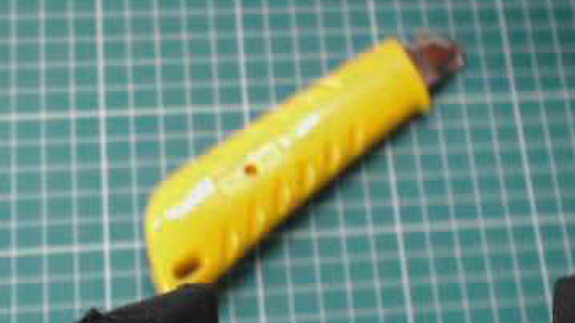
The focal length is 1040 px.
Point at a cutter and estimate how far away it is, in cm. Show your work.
Pixel: (284, 162)
Endpoints: (263, 115), (323, 188)
Size in pixels = sqrt((323 - 263)^2 + (188 - 115)^2) = 94 px
Real size: about 3.1 cm
Distance from the camera = focal length * real size / size in pixels = 1040 * 3.1 / 94 = 34.3 cm
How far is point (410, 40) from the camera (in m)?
0.376
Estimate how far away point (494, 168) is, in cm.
36.5
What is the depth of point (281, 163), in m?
0.336
